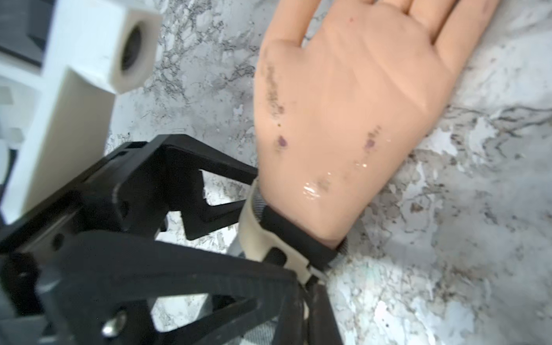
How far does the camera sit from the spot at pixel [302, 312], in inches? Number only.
3.3
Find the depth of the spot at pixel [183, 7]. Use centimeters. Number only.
33.6
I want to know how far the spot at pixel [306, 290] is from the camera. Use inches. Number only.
4.4
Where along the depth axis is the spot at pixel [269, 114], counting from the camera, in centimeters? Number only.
11.5
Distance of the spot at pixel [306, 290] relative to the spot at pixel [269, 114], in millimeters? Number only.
72
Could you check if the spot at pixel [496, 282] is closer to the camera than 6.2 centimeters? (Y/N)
N.
